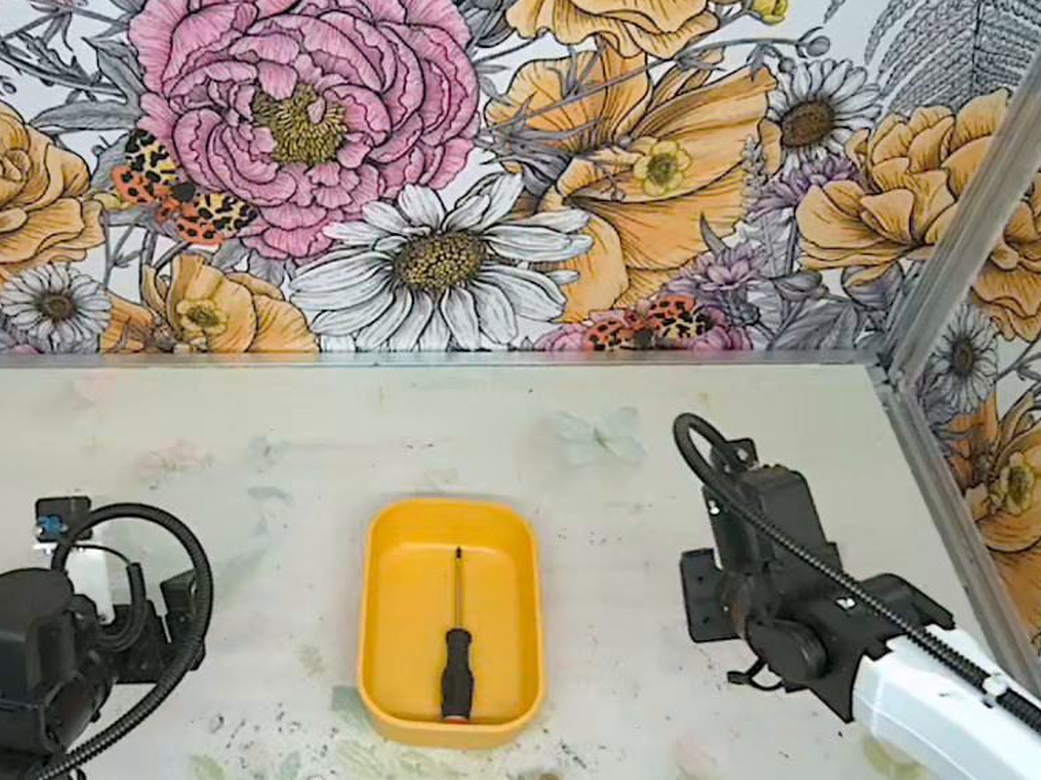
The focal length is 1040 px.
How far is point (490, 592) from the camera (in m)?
1.032
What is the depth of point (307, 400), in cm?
121.8
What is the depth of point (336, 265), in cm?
117.4
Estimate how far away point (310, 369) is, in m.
1.252
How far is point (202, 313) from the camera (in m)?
1.234
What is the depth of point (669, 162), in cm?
108.0
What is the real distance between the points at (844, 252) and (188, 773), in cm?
89.4
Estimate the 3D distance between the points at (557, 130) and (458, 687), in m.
0.560
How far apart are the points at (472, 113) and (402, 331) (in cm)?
29.6
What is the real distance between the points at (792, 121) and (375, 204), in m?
0.427
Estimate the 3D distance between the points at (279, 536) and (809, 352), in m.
0.703
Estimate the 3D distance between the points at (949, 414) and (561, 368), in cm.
44.2
